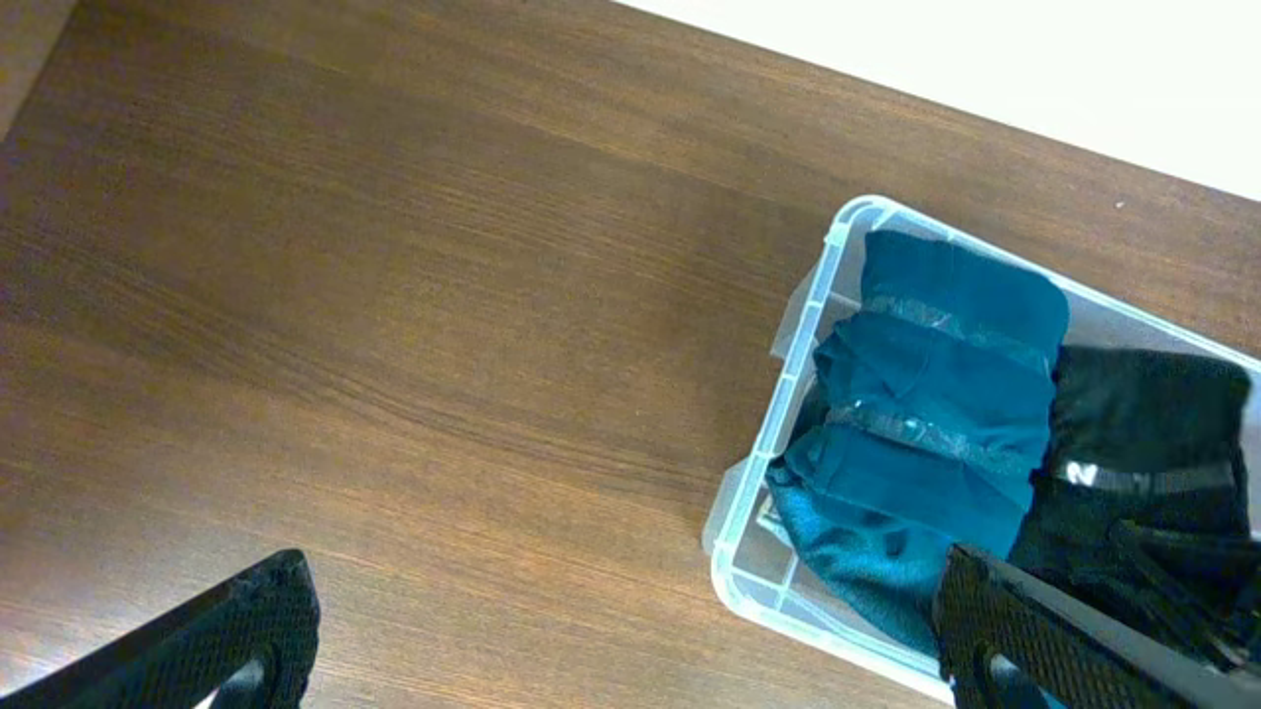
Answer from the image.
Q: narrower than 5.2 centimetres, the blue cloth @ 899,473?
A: No
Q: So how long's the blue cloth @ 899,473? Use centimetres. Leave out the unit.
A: 24.2
